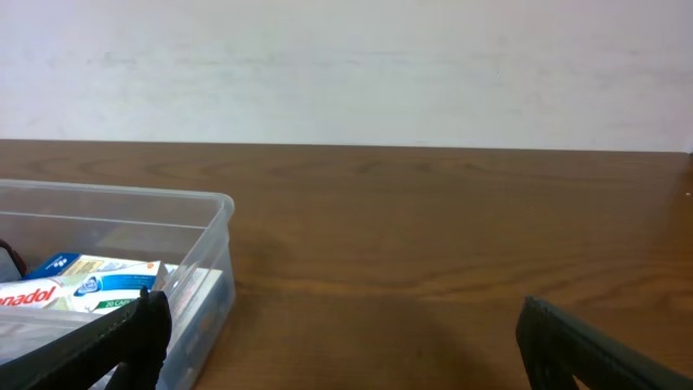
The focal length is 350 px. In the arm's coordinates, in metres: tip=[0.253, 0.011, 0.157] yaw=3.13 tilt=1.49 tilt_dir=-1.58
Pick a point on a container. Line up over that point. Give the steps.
Container: pixel (211, 249)
Going straight down, the gripper lands: below the image
Error right in the image ~ -0.103 m
Error up in the image ~ 0.142 m
Image right, in the arm's axes = (cos(yaw), sin(yaw)) = (cos(3.13), sin(3.13)) = (-1.000, 0.012)
Image up, in the arm's axes = (-sin(yaw), cos(yaw)) = (-0.012, -1.000)
Move = error right * image right + error up * image up = -0.103 * (-1.000, 0.012) + 0.142 * (-0.012, -1.000) = (0.101, -0.143) m
New position = tip + move = (0.253, 0.011) + (0.101, -0.143) = (0.354, -0.132) m
Distance to move = sqrt(0.101**2 + (-0.143)**2) = 0.175 m
Lined up to begin with (within 0.02 m)? 0.175 >= 0.02, so no
